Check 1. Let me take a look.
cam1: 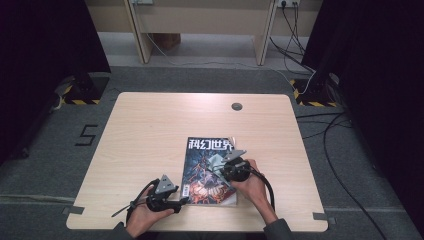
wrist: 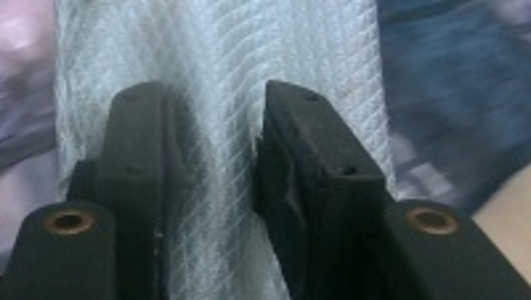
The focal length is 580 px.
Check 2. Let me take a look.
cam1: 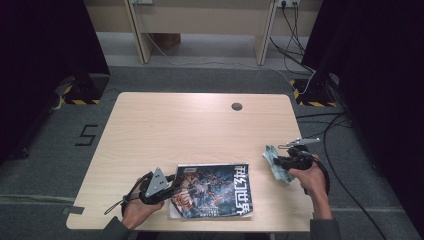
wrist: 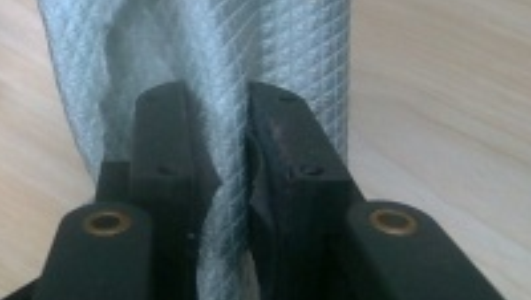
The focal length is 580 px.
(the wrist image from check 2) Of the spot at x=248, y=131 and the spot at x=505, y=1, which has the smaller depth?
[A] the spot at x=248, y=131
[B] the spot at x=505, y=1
A

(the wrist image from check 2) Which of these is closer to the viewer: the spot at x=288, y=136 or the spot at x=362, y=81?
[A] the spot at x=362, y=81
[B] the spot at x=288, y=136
B

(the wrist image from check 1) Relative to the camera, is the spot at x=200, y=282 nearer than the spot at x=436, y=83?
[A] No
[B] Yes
B

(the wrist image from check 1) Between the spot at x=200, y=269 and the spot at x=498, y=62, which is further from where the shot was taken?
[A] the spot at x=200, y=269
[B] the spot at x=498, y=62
B

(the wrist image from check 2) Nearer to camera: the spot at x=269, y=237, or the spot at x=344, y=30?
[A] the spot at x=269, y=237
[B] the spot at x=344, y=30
A

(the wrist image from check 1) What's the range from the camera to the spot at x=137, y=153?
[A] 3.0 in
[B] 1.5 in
A

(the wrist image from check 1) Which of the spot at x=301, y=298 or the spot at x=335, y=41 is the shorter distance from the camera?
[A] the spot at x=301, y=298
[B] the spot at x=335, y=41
A

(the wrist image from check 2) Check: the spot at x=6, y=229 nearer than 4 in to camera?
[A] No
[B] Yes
A

